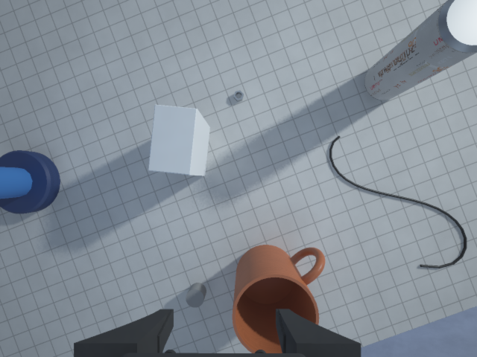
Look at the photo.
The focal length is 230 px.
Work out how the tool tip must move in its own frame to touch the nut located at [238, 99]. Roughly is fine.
right: 0.01m, up: 0.19m, forward: 0.19m

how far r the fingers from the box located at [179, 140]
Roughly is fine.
about 0.17m

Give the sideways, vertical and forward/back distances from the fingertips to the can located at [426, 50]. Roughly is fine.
right: 0.19m, up: 0.20m, forward: 0.09m

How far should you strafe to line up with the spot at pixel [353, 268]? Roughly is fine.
right: 0.17m

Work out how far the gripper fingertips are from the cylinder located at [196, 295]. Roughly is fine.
about 0.20m

